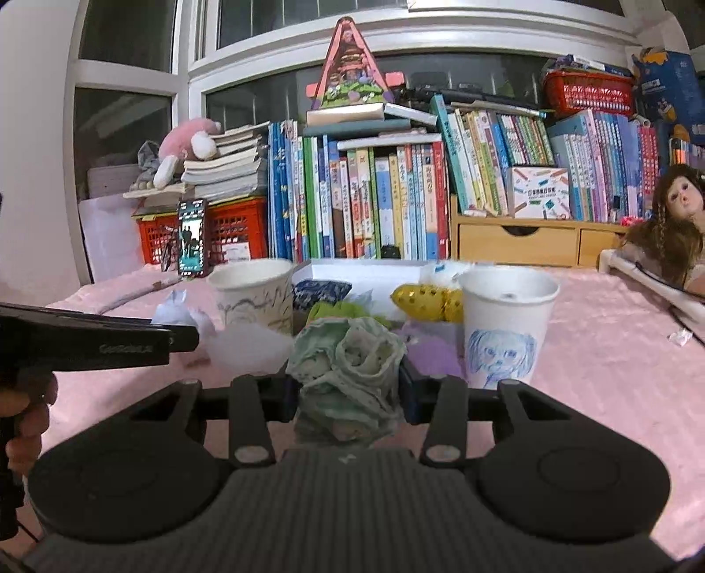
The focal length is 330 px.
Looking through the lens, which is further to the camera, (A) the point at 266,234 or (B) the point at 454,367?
(A) the point at 266,234

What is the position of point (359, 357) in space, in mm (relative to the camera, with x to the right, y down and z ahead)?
(4, 30, 125)

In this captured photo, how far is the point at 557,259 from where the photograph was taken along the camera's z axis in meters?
0.52

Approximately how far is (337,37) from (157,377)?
725mm

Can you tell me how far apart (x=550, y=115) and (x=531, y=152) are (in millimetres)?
148

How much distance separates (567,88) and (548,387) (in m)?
0.61

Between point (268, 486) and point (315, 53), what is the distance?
3.006 feet

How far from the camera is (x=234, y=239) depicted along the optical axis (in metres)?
0.66

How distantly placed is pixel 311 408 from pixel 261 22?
114.1 centimetres

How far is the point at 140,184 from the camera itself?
66.1 centimetres

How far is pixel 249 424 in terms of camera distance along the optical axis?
0.07 meters

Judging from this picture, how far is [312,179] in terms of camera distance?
62.9 centimetres

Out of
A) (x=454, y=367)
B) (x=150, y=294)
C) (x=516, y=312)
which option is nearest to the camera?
(x=516, y=312)

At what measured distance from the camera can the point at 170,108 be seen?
79.8 centimetres

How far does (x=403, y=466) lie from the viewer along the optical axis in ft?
0.17

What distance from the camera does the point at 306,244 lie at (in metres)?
0.67

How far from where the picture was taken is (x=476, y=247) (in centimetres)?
55.6

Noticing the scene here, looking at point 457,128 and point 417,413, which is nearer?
point 417,413

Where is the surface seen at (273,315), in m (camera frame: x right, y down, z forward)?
(-0.060, 0.027, 0.257)

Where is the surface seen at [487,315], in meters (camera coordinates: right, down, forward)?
(0.089, 0.022, 0.197)

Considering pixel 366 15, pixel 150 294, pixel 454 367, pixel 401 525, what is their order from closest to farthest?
1. pixel 401 525
2. pixel 454 367
3. pixel 150 294
4. pixel 366 15

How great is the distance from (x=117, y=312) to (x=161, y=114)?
665 millimetres

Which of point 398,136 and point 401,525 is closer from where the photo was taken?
point 401,525
